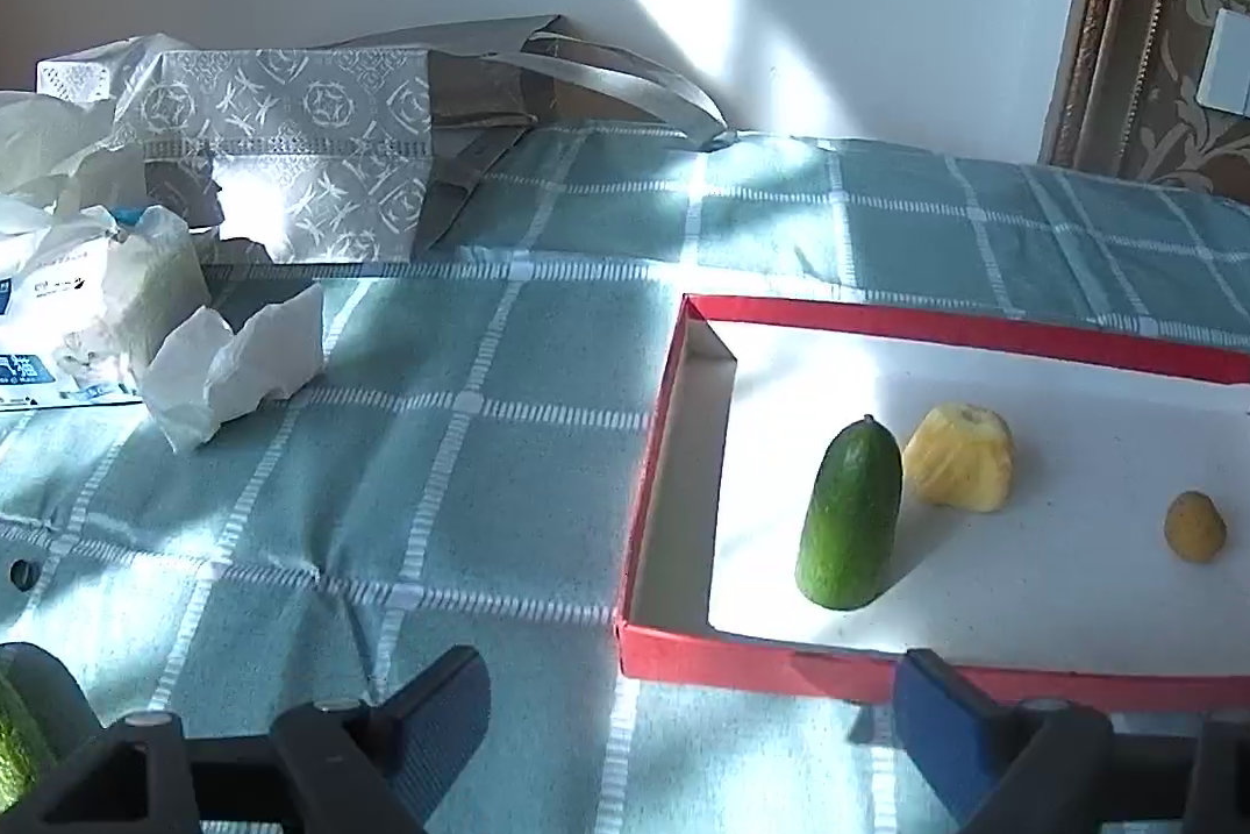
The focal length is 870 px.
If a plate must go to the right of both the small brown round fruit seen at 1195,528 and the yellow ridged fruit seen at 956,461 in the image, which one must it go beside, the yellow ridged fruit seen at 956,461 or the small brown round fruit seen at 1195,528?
The small brown round fruit.
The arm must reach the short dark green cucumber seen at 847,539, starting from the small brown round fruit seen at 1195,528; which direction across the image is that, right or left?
Left.
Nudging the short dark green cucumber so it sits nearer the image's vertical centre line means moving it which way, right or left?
Left.
